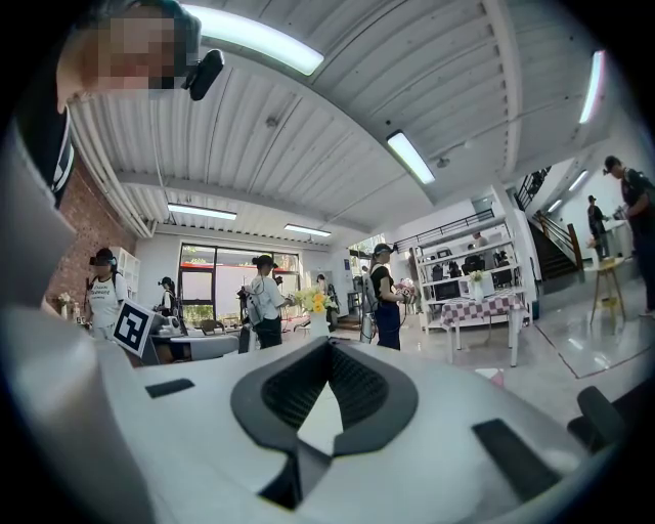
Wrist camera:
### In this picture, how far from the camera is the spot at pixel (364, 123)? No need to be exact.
The camera is 1.5 m from the spot at pixel (364, 123).

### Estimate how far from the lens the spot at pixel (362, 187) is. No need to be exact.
2.8 m or so.

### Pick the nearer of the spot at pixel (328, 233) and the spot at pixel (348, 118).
Looks like the spot at pixel (348, 118).

